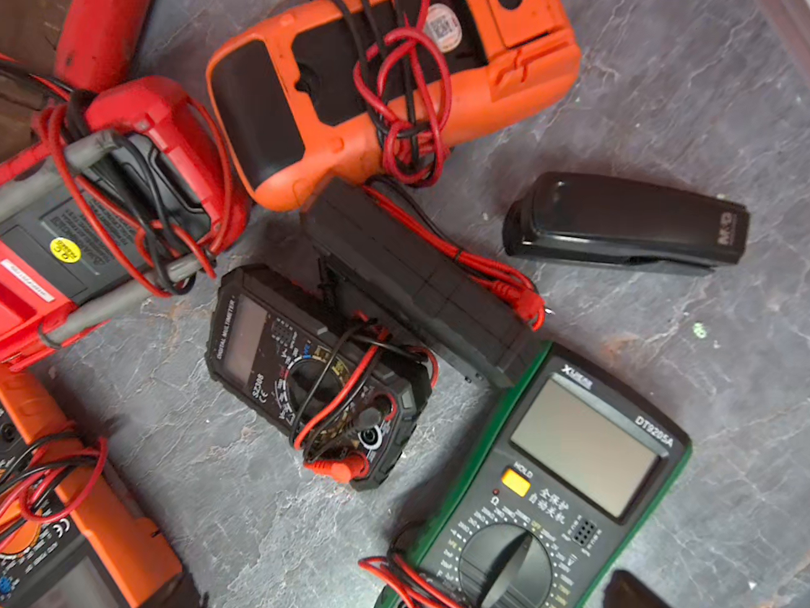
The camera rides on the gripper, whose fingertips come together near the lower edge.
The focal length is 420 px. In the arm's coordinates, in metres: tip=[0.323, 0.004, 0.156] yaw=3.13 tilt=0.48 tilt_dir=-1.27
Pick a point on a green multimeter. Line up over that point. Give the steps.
Green multimeter: pixel (534, 532)
Where the gripper would land: (437, 453)
Offset right in the picture ≈ 0.049 m
Offset up in the picture ≈ -0.027 m
Picture right, in the arm's axes = (cos(yaw), sin(yaw)) = (cos(3.13), sin(3.13)) = (-1.000, 0.012)
Picture up, in the arm's axes = (-sin(yaw), cos(yaw)) = (-0.012, -1.000)
Move = offset right * picture right + offset up * picture up = 0.049 * (-1.000, 0.012) + (-0.027) * (-0.012, -1.000) = (-0.049, 0.028) m
Target = tip + move = (0.323, 0.004) + (-0.049, 0.028) = (0.274, 0.032) m
Length of the move = sqrt((-0.049)^2 + 0.028^2) = 0.056 m
Lined up to begin with (within 0.02 m)? 0.056 >= 0.02, so no
